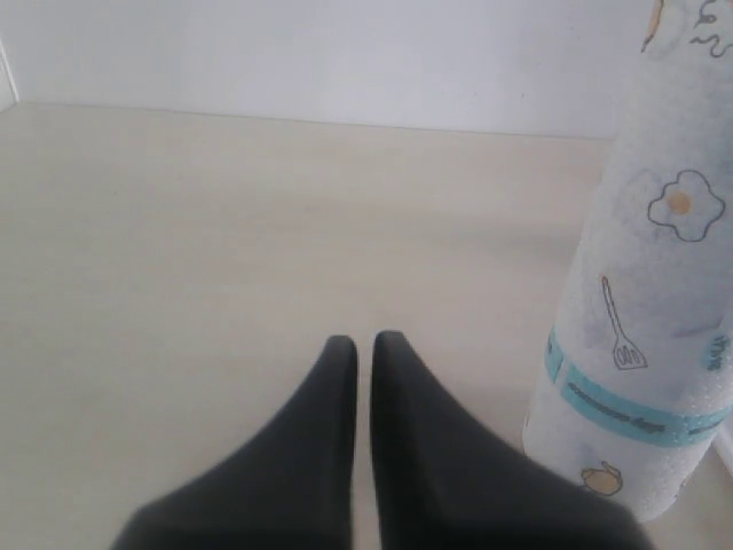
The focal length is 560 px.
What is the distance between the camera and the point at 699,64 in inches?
6.92

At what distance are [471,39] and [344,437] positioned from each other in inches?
23.57

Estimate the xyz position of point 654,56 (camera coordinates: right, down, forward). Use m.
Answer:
(0.098, -0.065, 0.193)

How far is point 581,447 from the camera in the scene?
26.5 centimetres

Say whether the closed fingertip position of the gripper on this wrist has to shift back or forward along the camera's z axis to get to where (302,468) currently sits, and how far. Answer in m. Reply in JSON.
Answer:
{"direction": "back", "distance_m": 0.053}

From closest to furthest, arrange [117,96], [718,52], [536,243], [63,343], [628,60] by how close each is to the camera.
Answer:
[718,52] → [63,343] → [536,243] → [628,60] → [117,96]

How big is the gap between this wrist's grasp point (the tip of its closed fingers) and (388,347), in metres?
0.018

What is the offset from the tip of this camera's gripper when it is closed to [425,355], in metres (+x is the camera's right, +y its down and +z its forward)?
(0.038, 0.037, 0.247)

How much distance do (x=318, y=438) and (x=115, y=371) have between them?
0.312 m

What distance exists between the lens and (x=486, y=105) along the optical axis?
25.61 inches

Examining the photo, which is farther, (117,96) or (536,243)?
(117,96)

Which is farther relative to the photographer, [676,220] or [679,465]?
[679,465]

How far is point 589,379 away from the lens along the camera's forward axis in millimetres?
245

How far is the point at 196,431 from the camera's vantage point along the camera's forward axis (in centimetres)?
31.4

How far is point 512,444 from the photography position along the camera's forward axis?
31.4cm

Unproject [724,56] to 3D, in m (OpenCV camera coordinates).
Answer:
(0.107, -0.057, 0.169)

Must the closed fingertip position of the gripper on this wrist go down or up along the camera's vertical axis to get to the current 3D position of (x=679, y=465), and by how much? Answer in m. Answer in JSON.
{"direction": "down", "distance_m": 0.064}

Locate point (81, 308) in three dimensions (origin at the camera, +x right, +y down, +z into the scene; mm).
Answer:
(-195, 41, 392)

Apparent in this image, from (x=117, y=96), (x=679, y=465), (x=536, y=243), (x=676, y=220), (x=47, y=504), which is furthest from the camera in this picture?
(x=117, y=96)

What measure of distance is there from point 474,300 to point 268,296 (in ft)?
0.495

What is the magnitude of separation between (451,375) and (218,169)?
33.8cm

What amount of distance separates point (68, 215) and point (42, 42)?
11.13 inches

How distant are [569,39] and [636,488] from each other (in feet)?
1.589

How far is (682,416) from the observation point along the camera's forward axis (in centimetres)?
23.2

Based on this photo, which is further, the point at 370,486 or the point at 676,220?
the point at 370,486

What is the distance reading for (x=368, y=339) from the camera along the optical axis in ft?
1.237

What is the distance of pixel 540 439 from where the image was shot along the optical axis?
290mm
